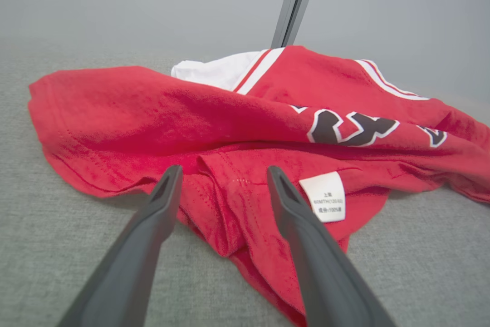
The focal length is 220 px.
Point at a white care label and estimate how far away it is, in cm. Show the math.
Pixel: (321, 186)
Edge pixels: (318, 175), (331, 221)
Apparent size = √((331 − 318)² + (221 − 175)²) = 48 px
Real size ≈ 2.9 cm
Depth = focal length × real size ÷ apparent size = 220 × 2.9 ÷ 48 = 13.3 cm
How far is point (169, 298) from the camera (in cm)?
10.6
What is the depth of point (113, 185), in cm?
13.7
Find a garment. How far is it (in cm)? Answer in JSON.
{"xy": [291, 108], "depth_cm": 14.4}
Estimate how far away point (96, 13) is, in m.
0.537
